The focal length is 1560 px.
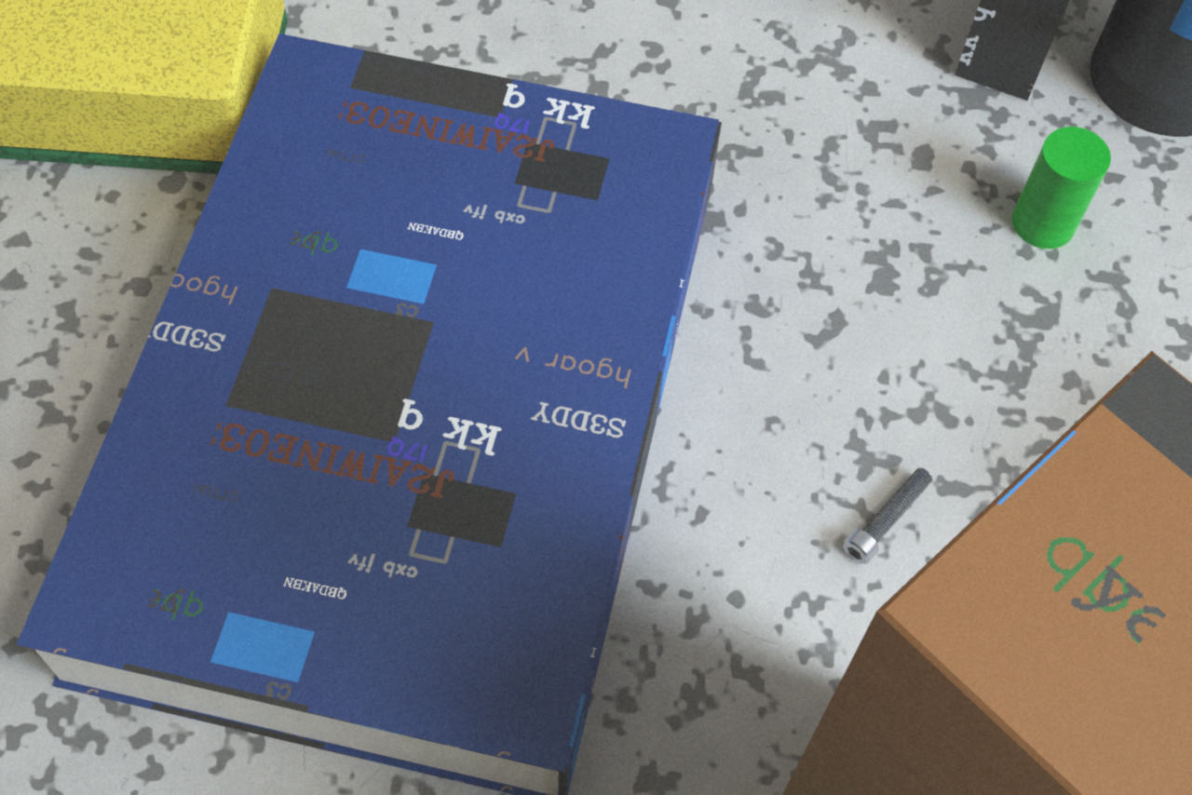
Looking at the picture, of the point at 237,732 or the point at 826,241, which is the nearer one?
the point at 237,732

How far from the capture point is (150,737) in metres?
0.418

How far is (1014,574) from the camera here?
0.769 feet

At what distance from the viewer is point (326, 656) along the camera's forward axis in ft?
1.297

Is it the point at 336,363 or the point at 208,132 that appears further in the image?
the point at 208,132

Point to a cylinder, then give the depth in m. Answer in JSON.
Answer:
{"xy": [1061, 187], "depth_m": 0.476}

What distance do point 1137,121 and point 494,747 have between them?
0.308 metres

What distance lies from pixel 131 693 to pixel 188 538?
0.156 ft

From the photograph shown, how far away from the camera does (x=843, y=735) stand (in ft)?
0.902

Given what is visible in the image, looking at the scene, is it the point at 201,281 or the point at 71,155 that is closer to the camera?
the point at 201,281

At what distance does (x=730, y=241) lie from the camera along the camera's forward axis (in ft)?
1.643

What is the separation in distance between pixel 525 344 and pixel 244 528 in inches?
3.66

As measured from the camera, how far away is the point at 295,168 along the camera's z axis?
46.9 cm

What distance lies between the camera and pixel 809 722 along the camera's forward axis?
1.394 feet

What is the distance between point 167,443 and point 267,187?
8.8 cm

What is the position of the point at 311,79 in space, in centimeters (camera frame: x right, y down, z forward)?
(-8.8, -9.9, 48.5)

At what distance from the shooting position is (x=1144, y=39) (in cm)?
50.1

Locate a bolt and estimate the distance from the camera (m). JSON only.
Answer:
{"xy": [886, 518], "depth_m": 0.447}

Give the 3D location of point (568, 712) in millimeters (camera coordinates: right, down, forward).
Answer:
(-7, 79, 390)
